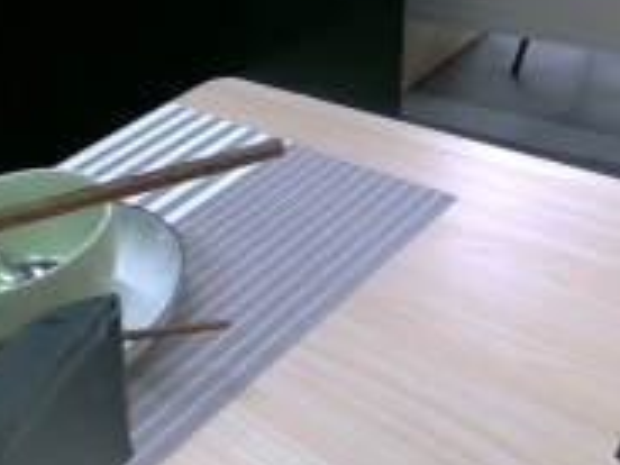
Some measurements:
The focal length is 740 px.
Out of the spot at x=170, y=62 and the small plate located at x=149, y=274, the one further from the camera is the spot at x=170, y=62.
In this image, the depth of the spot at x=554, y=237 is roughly 44.0 centimeters.
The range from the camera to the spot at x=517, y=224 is 45.7 centimeters.
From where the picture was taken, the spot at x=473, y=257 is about 43.5 centimeters away.
